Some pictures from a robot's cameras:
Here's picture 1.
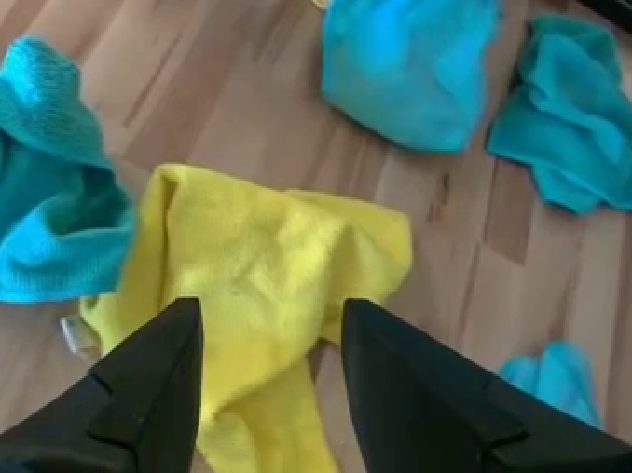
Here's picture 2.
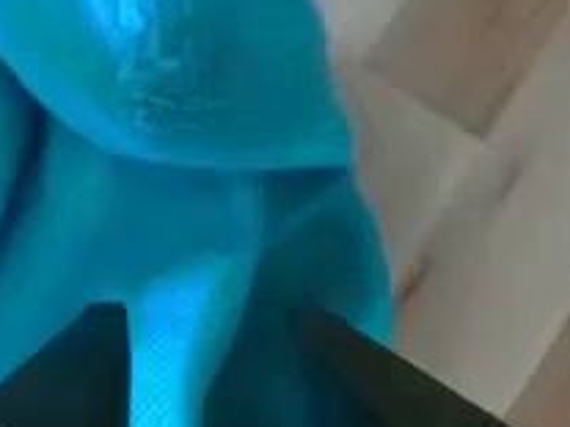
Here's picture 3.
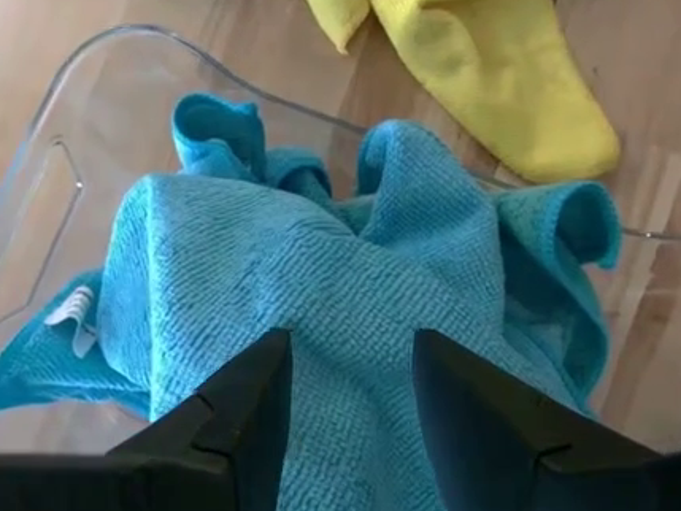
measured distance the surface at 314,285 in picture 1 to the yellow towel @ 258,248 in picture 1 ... 41 mm.
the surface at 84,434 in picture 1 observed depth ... 58 mm.
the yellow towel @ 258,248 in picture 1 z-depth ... 344 mm.
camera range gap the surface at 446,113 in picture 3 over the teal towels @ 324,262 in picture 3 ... 137 mm.
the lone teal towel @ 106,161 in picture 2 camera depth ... 161 mm.
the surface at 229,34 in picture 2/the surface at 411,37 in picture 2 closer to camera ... The surface at 229,34 in picture 2.
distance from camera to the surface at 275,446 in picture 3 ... 82 mm.
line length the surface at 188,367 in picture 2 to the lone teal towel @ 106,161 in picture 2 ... 41 mm.
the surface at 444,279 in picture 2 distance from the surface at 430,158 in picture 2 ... 32 mm.
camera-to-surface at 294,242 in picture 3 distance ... 143 mm.
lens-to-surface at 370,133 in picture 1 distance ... 470 mm.
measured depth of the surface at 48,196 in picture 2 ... 161 mm.
